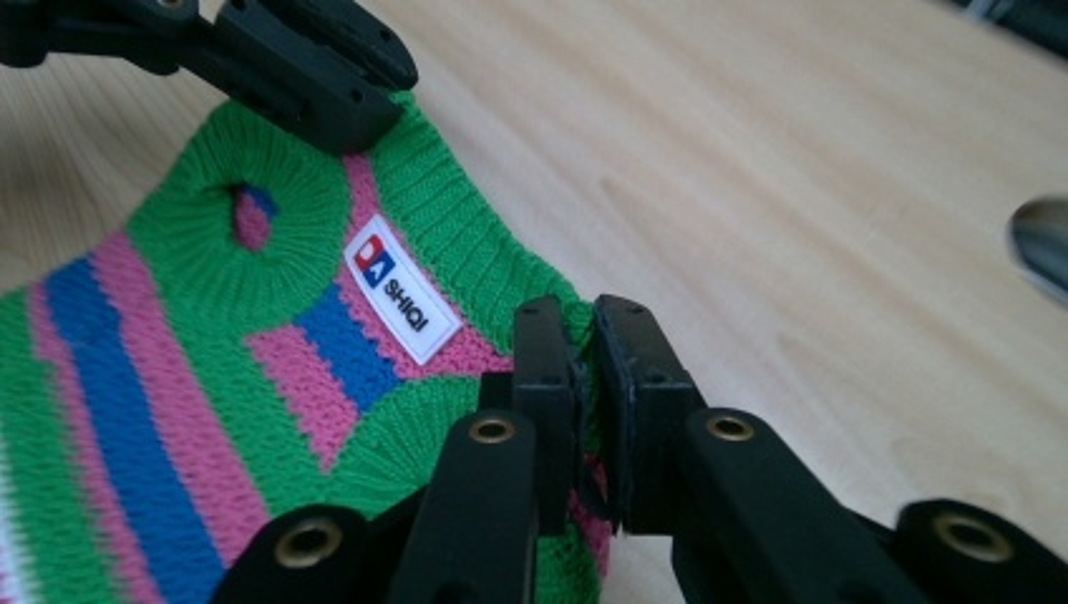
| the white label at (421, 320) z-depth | 12.9 centimeters |
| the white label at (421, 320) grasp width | 1.5 centimeters |
